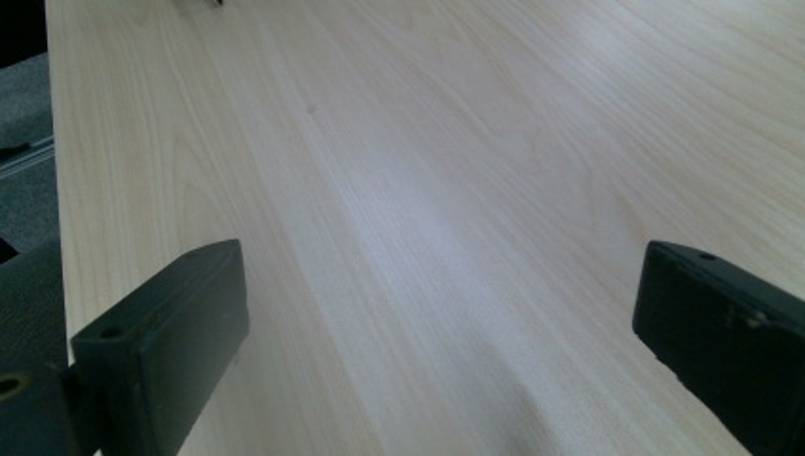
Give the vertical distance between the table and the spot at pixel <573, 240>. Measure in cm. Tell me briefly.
It's 0.0 cm up.
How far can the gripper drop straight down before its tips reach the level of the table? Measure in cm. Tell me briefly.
The tips are 7.1 cm up.
